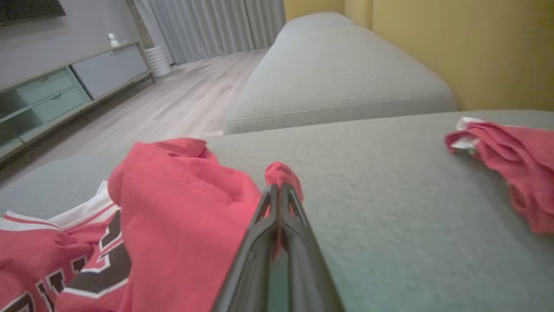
**Question:** Depth estimate for the point at <455, 102>, please. No need to be exact. Say it as you would aloud.
**Answer:** four hundred forty-five millimetres

**Question:** Farther one, the point at <278, 51> or the point at <234, 152>?
**Answer:** the point at <278, 51>

**Question:** If you measured straight from the point at <86, 39> to the point at <232, 126> with a ruler, what would you get? No need to be exact. Say it as you would aloud.
**Answer:** two thousand eight hundred twelve millimetres

**Question:** How far is the point at <232, 126> from me, looking through this camera? No need to be exact. Say it as you would aloud.
**Answer:** five hundred twenty-six millimetres

**Question:** What distance is the point at <420, 216> from the camera at? No need to be exact. Say it as you would aloud.
**Answer:** one hundred seventy-two millimetres

**Question:** How far does the point at <125, 93> lie from the point of view of this shot? No need to be exact. Say it as you would aloud.
**Answer:** two thousand five hundred sixty-nine millimetres

